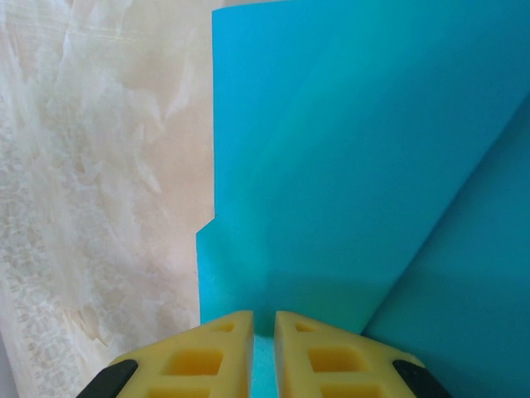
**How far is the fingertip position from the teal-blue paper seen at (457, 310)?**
0.050 metres

